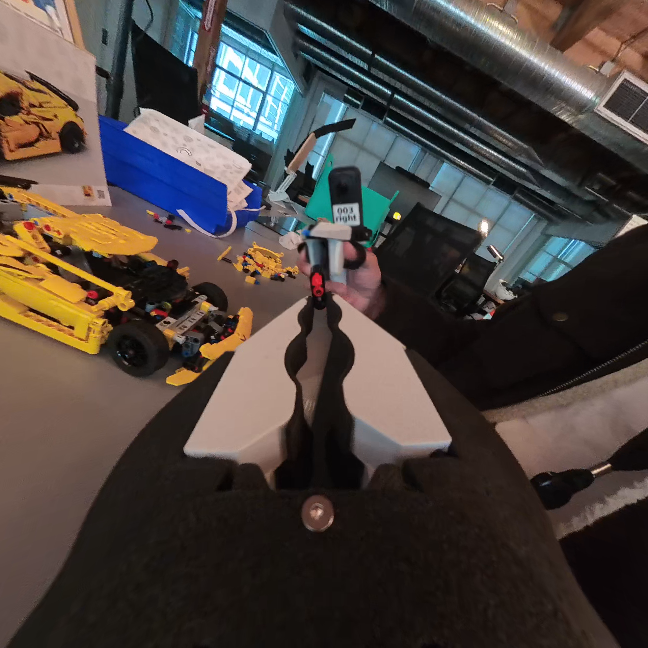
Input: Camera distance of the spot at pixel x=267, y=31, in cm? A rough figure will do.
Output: The depth is 433 cm.
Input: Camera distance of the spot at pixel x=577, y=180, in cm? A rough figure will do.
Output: The depth is 436 cm.
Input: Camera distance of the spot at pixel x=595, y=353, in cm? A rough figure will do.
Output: The depth is 28 cm.
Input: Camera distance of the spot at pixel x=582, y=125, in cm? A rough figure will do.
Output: The depth is 294 cm.
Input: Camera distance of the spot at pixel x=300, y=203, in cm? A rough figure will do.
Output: The depth is 292 cm.
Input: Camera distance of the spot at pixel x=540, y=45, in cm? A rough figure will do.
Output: The depth is 257 cm.
